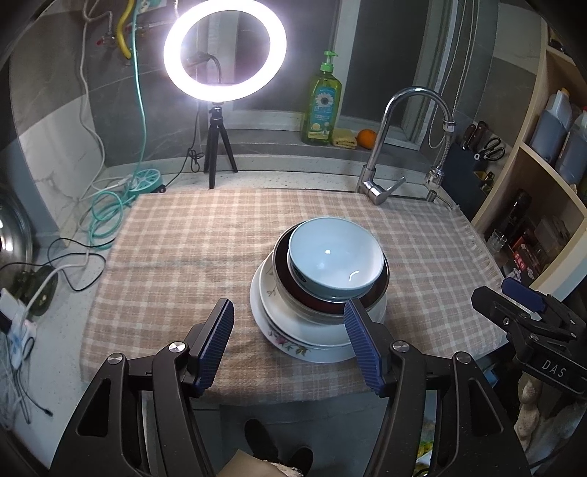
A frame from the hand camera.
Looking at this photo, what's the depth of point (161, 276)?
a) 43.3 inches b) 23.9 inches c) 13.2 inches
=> c
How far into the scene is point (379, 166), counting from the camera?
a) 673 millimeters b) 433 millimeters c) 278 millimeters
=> a
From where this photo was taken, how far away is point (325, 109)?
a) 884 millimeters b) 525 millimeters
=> b
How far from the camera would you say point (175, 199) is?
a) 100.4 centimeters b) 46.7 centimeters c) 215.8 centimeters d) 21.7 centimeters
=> b
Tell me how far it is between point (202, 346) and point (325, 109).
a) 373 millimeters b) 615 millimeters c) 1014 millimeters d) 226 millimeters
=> b
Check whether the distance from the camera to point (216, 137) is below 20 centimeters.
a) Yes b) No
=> b
